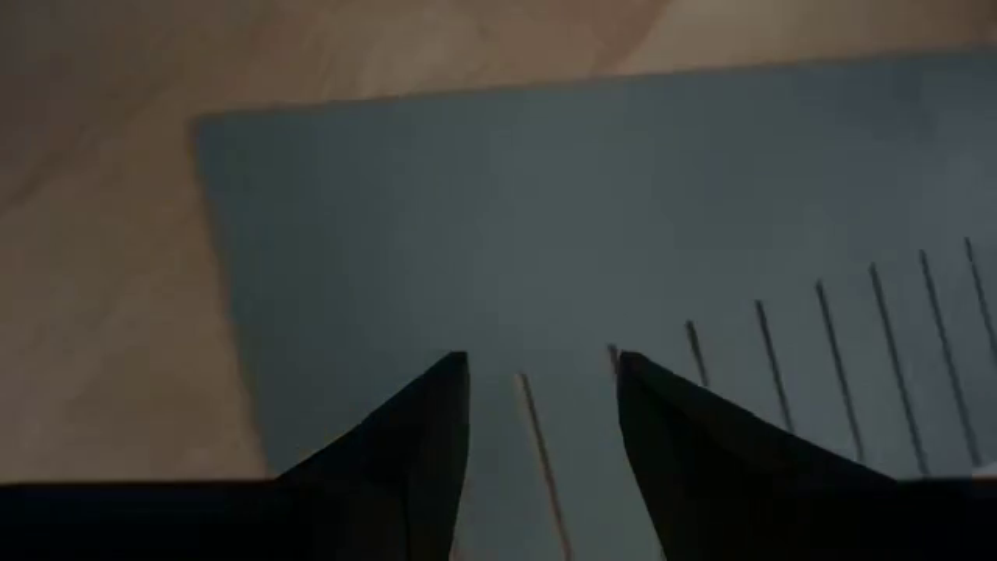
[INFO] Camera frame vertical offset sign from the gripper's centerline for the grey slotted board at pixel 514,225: Up.
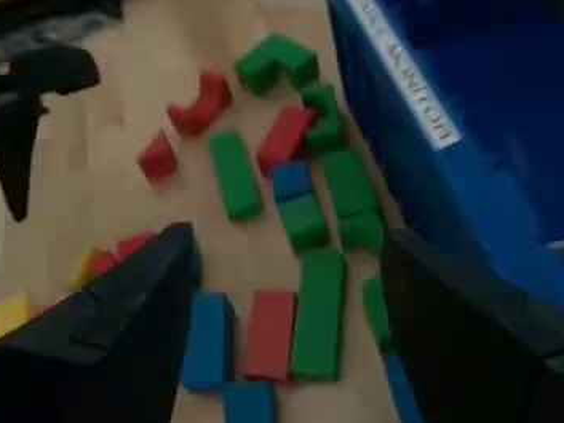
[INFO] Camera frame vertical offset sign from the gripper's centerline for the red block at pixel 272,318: Down.
